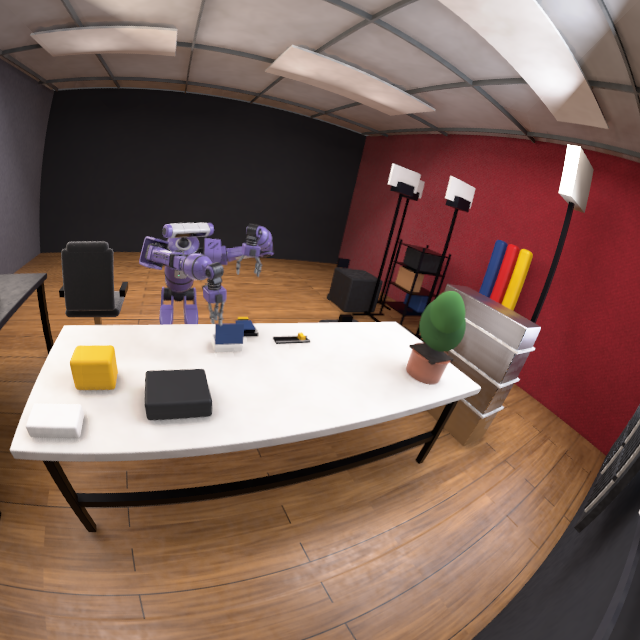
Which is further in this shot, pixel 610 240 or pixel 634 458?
pixel 610 240

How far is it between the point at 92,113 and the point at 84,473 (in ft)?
19.810

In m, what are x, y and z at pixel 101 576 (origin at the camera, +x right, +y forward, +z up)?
(-1.031, 0.802, -1.210)

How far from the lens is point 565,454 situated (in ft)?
7.366

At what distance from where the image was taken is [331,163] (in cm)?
629.2

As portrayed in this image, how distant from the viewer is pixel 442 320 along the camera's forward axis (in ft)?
4.643

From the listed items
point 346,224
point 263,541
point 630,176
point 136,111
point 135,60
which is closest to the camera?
point 263,541

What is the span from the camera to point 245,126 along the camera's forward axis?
5.144 m

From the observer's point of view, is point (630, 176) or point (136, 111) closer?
point (630, 176)

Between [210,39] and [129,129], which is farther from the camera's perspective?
[129,129]

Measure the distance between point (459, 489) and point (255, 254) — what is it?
211.0 centimetres

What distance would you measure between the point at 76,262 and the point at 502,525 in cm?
357.7

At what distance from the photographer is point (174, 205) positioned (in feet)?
17.333

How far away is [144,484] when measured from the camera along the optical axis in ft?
4.564

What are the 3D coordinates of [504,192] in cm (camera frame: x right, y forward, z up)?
(263.0, 354.0, 181.7)

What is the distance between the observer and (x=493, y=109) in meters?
2.637

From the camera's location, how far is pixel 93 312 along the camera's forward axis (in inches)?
77.46

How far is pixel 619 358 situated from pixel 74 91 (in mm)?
9301

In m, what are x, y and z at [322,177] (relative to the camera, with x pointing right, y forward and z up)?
(0.056, 6.368, 3.208)

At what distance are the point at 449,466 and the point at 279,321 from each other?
8.492 feet

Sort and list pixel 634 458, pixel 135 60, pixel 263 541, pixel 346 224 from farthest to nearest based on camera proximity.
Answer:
1. pixel 346 224
2. pixel 135 60
3. pixel 263 541
4. pixel 634 458

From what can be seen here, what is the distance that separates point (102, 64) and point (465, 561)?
6.346m

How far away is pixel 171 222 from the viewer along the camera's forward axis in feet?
17.742
